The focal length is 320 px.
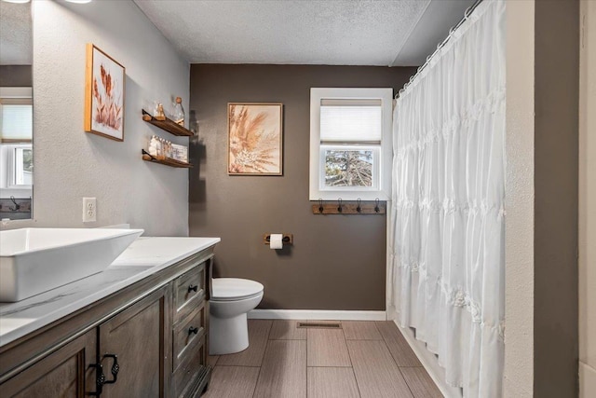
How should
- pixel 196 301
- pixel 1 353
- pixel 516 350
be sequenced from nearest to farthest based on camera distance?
pixel 1 353 < pixel 516 350 < pixel 196 301

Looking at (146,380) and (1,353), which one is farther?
(146,380)

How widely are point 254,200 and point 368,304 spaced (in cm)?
140

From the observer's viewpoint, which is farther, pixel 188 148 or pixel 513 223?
pixel 188 148

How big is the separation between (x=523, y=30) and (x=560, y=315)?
2.41 feet

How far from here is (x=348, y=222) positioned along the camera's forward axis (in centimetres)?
290

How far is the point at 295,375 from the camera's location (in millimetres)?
2020

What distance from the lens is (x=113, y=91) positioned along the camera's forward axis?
5.76 feet

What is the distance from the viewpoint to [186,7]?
6.73 feet

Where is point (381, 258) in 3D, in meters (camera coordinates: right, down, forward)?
(0.76, 0.54, 2.90)

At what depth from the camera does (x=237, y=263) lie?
2902mm

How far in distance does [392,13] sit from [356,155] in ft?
3.83

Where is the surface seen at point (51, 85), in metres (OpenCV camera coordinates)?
(-1.07, -0.49, 1.38)

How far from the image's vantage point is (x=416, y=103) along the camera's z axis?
7.23ft

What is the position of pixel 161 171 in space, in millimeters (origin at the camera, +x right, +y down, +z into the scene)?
(-1025, -203, 2393)

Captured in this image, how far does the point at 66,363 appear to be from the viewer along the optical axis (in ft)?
2.56

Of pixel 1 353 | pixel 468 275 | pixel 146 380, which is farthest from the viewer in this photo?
pixel 468 275

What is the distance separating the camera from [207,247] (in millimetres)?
1759

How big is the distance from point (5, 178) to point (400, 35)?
2.47m

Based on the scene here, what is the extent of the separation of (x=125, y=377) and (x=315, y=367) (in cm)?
138

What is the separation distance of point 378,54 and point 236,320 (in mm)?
2388

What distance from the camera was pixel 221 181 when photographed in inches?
115

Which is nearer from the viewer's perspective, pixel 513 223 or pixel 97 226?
pixel 513 223
